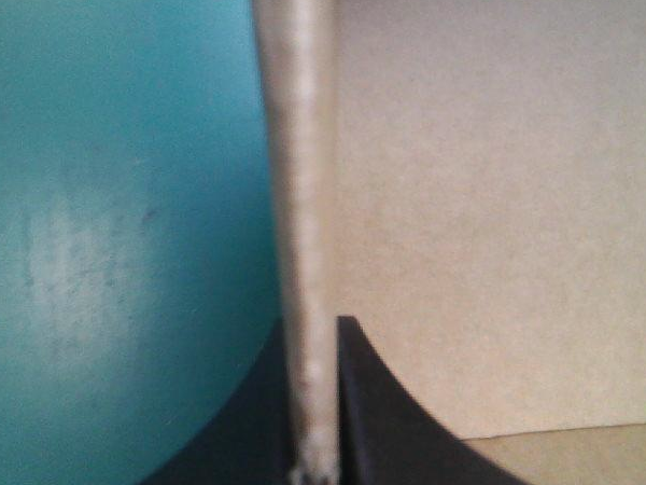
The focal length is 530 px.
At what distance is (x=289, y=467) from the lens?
7.0cm

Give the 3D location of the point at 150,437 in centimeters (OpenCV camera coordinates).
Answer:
(-8.1, 9.1, 25.4)

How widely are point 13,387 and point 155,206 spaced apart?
0.107 metres

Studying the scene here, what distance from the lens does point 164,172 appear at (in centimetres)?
23.4

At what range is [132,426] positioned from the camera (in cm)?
25.2

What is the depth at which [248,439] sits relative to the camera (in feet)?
0.241

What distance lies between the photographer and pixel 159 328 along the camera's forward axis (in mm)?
245

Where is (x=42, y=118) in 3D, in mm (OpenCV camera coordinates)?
(-122, -54, 229)

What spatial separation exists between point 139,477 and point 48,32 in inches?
8.07

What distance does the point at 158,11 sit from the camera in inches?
8.80

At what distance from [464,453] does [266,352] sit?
42mm

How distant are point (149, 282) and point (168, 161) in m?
0.056

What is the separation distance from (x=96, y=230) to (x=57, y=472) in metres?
0.117

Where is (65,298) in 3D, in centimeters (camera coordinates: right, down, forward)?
(-11.6, 2.5, 24.2)

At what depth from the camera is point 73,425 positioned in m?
0.251

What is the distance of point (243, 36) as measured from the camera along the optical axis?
22.7 centimetres

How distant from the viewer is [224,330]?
24.6 cm

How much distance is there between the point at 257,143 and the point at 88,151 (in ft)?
0.243
